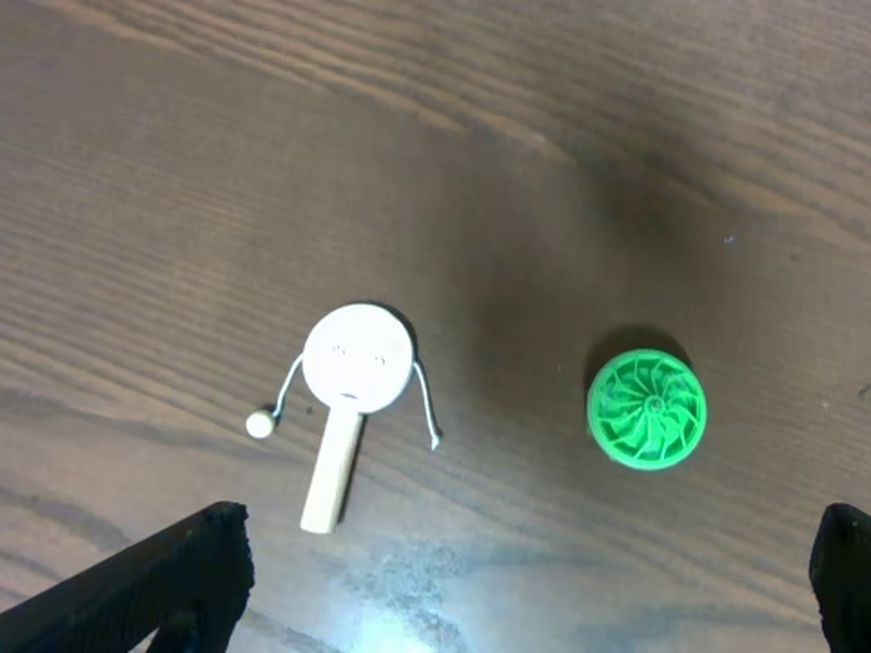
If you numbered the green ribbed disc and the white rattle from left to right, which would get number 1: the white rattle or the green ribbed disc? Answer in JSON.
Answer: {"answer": "the white rattle"}
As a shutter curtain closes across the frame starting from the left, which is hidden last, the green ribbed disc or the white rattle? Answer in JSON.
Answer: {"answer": "the green ribbed disc"}
